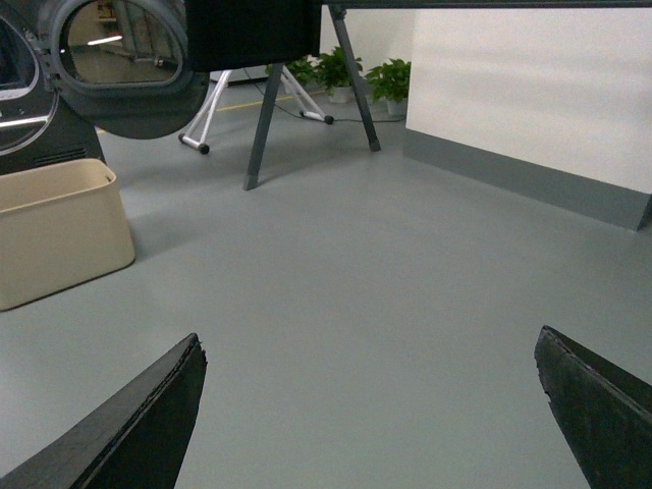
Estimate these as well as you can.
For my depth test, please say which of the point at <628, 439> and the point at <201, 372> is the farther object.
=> the point at <201, 372>
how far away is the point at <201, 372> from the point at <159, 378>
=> 1.9 cm
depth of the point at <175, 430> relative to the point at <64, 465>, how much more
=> 2.3 cm
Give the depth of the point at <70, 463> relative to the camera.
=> 6.1 cm
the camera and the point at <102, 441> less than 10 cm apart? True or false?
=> true
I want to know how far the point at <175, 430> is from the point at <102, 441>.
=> 2.1 cm
